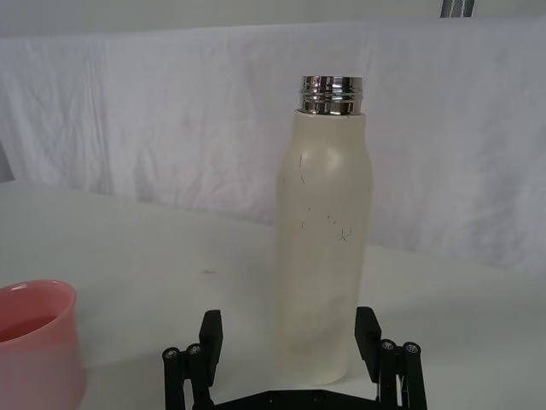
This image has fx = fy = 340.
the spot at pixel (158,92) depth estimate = 616 mm
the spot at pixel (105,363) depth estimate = 276 mm
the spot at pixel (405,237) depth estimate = 543 mm
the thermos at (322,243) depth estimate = 212 mm
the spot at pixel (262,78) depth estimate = 537 mm
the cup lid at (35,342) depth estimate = 193 mm
